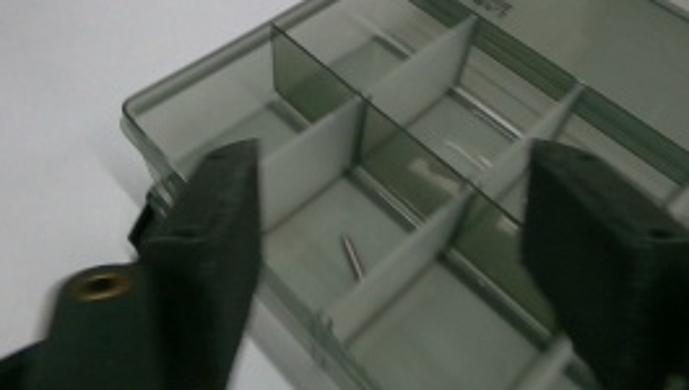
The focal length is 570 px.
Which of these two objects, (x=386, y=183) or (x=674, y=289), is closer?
(x=674, y=289)

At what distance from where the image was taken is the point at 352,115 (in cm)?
18.9

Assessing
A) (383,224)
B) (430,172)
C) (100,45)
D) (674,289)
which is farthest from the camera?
(100,45)

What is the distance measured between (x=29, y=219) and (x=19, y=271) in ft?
0.066

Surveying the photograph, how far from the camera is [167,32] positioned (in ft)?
0.848

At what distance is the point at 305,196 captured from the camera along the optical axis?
207 mm

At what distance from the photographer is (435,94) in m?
0.236

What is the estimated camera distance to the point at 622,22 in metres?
0.274

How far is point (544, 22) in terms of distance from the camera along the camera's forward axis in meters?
0.269

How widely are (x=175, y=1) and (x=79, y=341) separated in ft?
0.797

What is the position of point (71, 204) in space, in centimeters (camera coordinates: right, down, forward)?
(-10.0, 0.3, 20.7)

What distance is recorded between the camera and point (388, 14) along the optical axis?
249mm

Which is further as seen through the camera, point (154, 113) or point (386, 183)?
point (386, 183)

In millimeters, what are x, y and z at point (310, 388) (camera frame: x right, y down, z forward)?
(-10, 59, 178)

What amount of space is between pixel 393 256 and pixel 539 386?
0.064 m

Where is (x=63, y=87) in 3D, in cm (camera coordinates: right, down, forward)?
(-12.0, -4.6, 23.6)

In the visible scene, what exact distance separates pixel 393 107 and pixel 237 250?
0.470ft

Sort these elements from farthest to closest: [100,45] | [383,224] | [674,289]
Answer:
[100,45] > [383,224] > [674,289]

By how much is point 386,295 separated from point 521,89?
119mm

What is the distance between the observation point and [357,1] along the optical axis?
0.233m

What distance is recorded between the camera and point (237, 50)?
200mm

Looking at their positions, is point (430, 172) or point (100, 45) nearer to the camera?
point (430, 172)

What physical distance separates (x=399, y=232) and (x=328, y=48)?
0.087m
